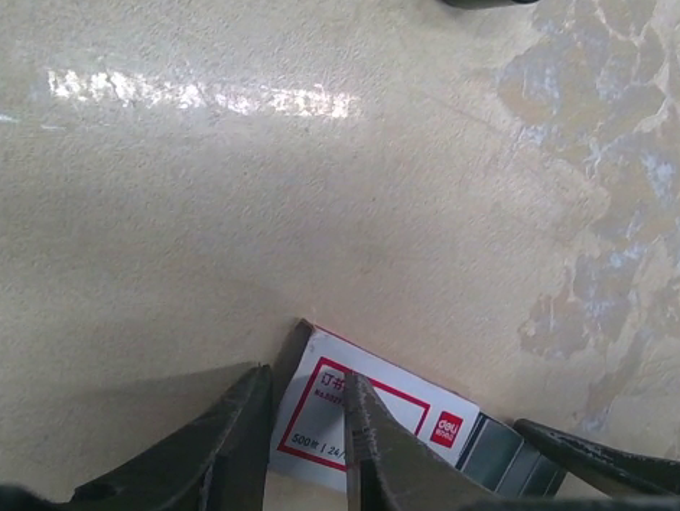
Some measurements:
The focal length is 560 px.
Could you estimate how far the spot at pixel column 150, row 134 is from the camera? A rough figure will do. -> 13 cm.
Checking: how far is the spot at pixel column 150, row 134 from the spot at pixel column 449, row 383? A rough figure will do. -> 12 cm.
Tell me if the spot at pixel column 233, row 256 is farther away than the spot at pixel column 13, row 305. -> Yes.
What's the camera's distance to the spot at pixel column 327, row 328? A rough figure will do. -> 16 cm.
Does the spot at pixel column 633, row 303 or the spot at pixel column 449, row 383 sit farther from the camera? -> The spot at pixel column 633, row 303.
